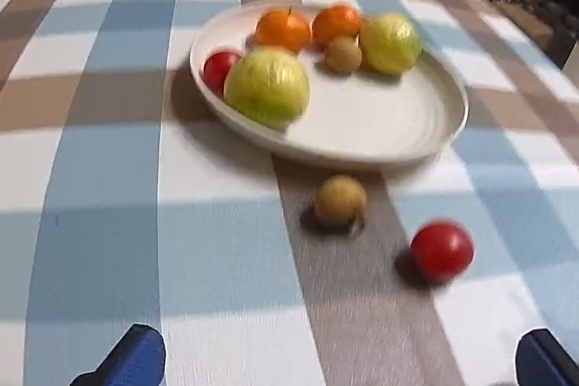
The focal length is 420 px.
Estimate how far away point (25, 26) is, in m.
0.275
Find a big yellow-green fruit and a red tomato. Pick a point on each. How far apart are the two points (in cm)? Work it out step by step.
Big yellow-green fruit: pixel (266, 88), depth ≈ 21.4 cm
Red tomato: pixel (441, 249), depth ≈ 19.8 cm
Gap across the image ≈ 12.1 cm
Depth gap = 21.4 - 19.8 = 1.6 cm
Straight-line distance = √(gap across the image² + depth gap²) = √(12.1² + 1.6²) = 12.2 cm
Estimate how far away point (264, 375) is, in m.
0.162
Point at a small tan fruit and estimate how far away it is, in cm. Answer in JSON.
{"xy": [342, 53], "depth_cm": 29.5}
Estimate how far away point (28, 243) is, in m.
0.166
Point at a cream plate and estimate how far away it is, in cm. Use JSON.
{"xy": [360, 119], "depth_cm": 28.4}
